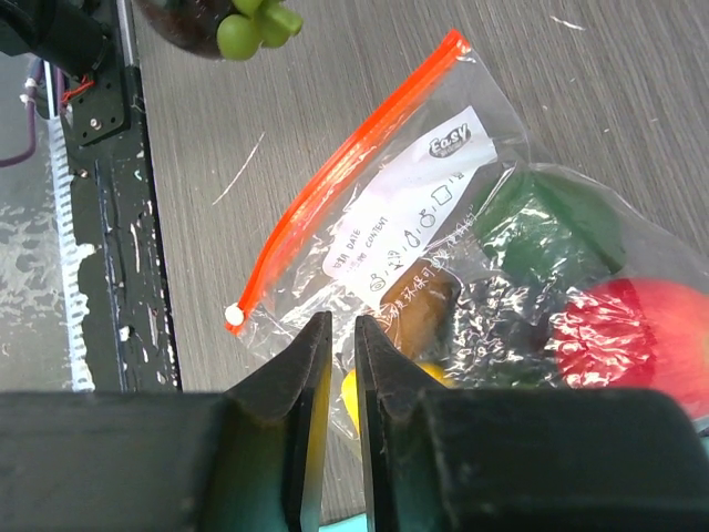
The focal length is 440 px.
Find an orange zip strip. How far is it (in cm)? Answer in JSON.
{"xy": [336, 176], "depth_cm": 24.8}
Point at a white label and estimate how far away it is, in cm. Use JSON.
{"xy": [388, 227], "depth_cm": 27.4}
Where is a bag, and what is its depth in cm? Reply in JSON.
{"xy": [507, 272], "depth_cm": 24.9}
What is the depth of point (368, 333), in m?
0.122
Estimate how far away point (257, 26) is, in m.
0.183
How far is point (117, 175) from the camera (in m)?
0.440
